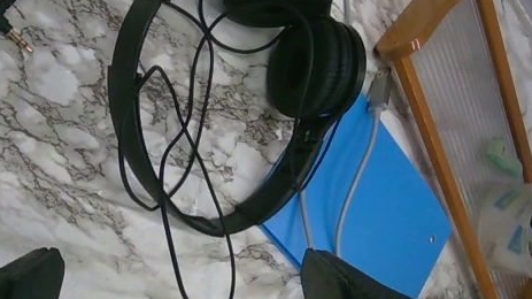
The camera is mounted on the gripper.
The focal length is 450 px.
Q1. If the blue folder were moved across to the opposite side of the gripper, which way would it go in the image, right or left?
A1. left

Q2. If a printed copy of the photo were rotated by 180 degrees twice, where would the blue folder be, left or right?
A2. right

